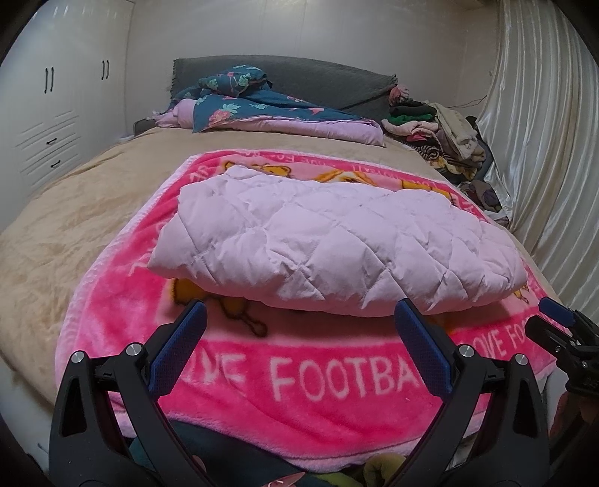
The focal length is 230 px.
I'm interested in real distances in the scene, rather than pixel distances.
distance from the spot at (342, 411) to the spot at (373, 356) is roughly 0.080 meters
The spot at (483, 156) lies at roughly 1.489 meters from the camera.
The range from the camera to the spot at (378, 360) is 0.241 meters.
